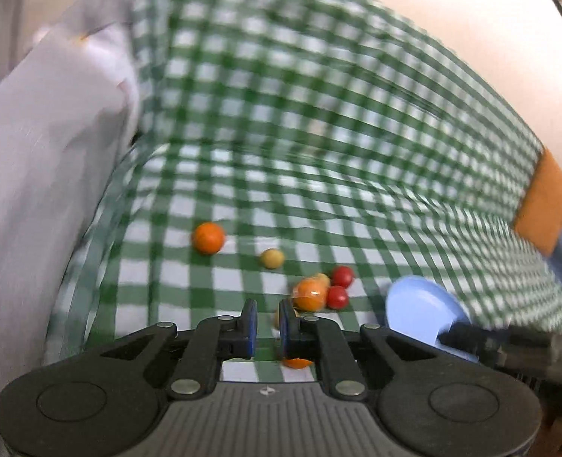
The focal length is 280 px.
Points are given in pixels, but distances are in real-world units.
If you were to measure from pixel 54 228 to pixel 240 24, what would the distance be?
18.38 inches

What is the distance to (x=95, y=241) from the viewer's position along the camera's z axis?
24.8 cm

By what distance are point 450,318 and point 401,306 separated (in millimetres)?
115

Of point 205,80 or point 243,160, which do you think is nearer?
point 205,80

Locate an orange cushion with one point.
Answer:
(544,205)

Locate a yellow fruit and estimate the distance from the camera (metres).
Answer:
(272, 258), 0.355 metres

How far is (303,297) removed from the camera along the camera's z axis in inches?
12.42

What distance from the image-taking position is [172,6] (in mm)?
363

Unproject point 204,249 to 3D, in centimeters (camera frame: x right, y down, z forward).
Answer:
(-9.3, 2.5, 32.8)

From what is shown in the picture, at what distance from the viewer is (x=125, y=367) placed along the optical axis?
0.059 meters

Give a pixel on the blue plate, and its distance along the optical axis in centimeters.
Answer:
[424,314], 38.3 centimeters

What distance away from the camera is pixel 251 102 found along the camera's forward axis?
0.507 meters

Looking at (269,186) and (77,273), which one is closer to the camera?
(77,273)

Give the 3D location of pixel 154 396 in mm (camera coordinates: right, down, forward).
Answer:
(-29, 38, 50)

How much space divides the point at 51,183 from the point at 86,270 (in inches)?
3.58

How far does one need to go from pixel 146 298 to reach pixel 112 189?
16.4 centimetres

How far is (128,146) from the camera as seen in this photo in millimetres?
407

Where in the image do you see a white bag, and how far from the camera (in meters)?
(33, 212), 0.158 meters

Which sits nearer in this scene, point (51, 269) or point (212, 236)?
point (51, 269)

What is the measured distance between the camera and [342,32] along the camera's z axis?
472 millimetres

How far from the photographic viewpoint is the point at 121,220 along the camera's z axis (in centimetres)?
32.1
